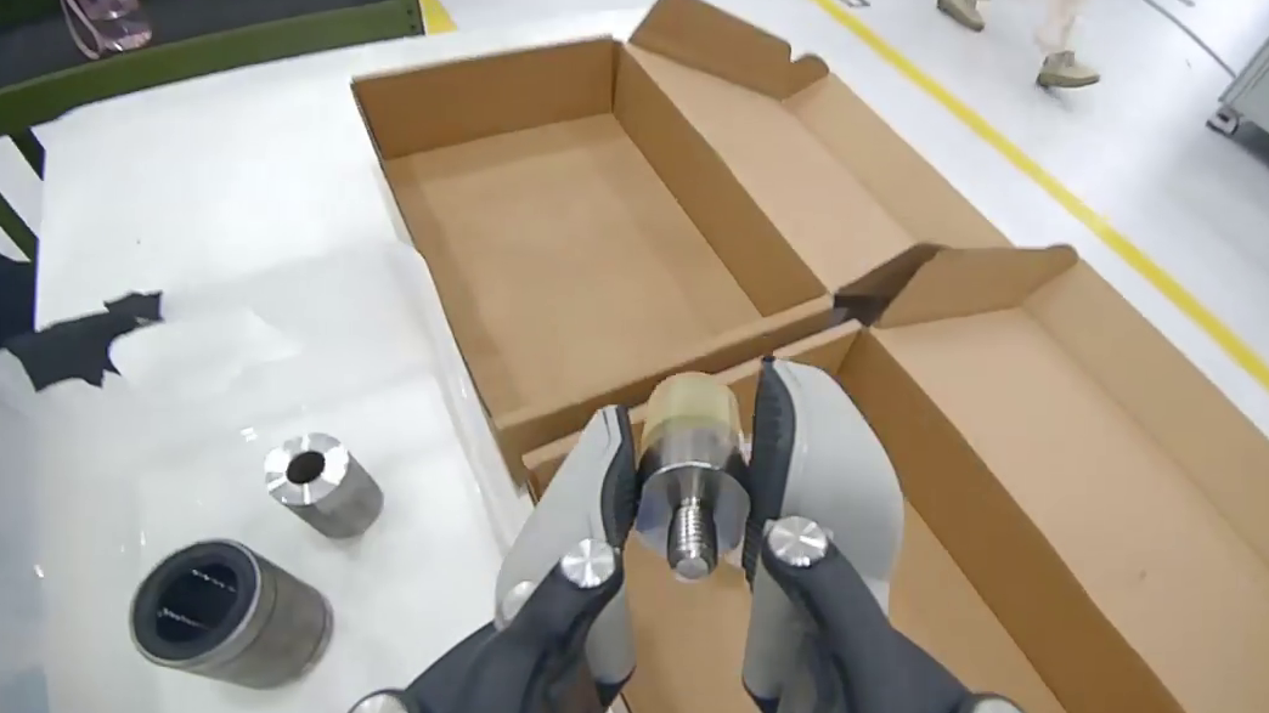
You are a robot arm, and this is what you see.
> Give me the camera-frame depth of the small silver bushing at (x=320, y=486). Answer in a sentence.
The estimated depth of the small silver bushing at (x=320, y=486) from the camera is 0.272m.
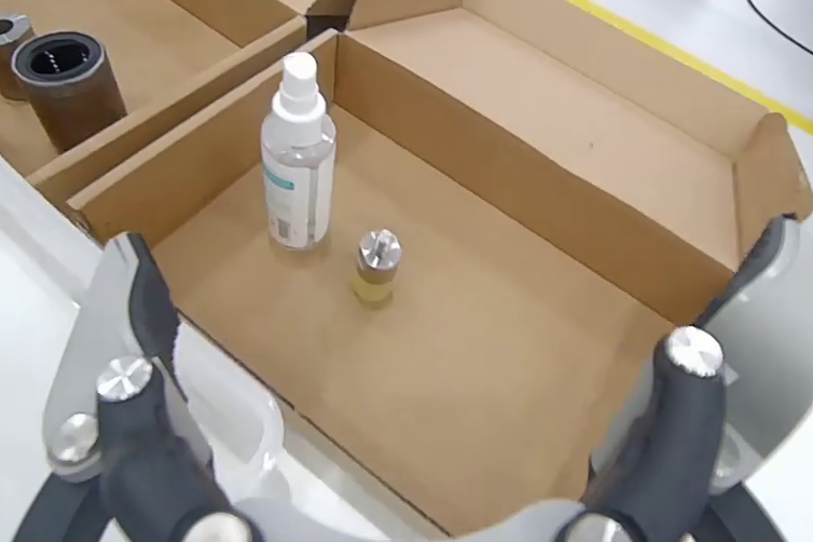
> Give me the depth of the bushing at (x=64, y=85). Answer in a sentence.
The estimated depth of the bushing at (x=64, y=85) from the camera is 0.297m.
